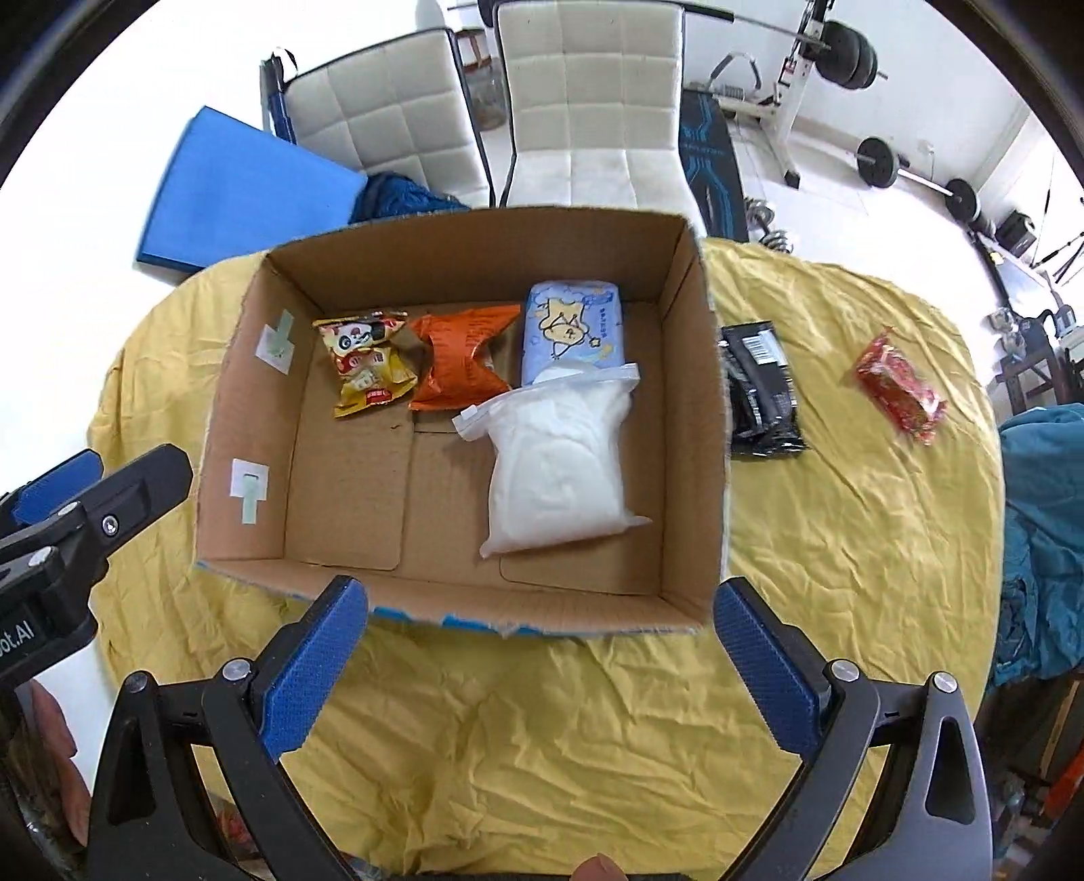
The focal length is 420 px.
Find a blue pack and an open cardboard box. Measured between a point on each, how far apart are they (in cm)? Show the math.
Blue pack: pixel (576, 326), depth ≈ 27.3 cm
Open cardboard box: pixel (705, 421), depth ≈ 20.7 cm
Difference in the image plane ≈ 9.3 cm
Depth difference = 27.3 - 20.7 = 6.6 cm
Total distance = sqrt(difference in the image plane^2 + depth difference^2) = sqrt(9.3^2 + 6.6^2) = 11.4 cm
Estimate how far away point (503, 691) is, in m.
0.26
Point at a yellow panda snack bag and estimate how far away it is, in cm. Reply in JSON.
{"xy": [366, 363], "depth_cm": 28.3}
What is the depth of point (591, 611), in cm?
21.5
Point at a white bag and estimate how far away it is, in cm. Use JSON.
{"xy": [559, 461], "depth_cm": 23.5}
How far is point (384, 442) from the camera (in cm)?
30.6
